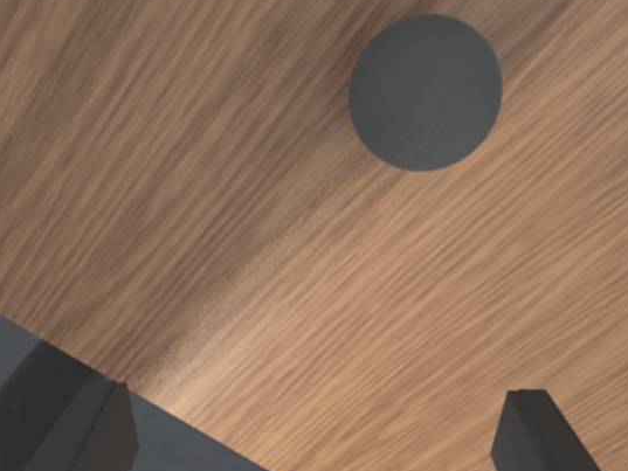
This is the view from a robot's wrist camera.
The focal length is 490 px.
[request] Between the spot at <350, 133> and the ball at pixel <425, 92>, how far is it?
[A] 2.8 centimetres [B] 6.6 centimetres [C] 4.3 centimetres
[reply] [B] 6.6 centimetres
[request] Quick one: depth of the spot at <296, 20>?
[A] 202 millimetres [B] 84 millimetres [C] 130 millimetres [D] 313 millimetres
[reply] [A] 202 millimetres
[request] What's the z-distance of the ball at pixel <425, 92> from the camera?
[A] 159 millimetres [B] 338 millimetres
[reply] [A] 159 millimetres
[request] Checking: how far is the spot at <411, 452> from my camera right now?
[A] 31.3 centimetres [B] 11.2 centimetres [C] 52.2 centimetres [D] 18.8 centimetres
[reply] [A] 31.3 centimetres
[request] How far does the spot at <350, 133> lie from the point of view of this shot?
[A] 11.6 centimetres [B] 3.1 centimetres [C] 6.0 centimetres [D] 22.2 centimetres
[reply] [D] 22.2 centimetres
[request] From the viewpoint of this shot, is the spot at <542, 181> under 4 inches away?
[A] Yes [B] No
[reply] [B] No
